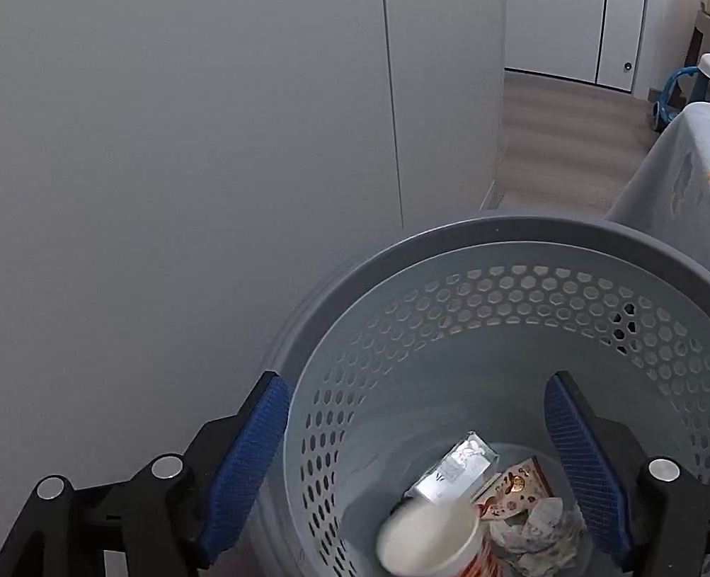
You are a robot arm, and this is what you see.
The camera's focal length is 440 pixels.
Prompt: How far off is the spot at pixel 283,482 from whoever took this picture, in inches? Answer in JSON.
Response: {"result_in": 6.7}

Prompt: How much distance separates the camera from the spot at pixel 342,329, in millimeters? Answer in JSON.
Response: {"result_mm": 238}

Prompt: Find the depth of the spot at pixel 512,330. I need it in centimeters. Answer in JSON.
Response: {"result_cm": 29.9}

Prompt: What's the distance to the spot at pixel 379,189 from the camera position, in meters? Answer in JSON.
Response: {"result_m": 0.448}

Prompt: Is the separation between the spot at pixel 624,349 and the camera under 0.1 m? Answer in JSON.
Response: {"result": false}

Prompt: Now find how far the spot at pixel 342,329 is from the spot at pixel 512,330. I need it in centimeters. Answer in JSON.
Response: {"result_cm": 13.4}

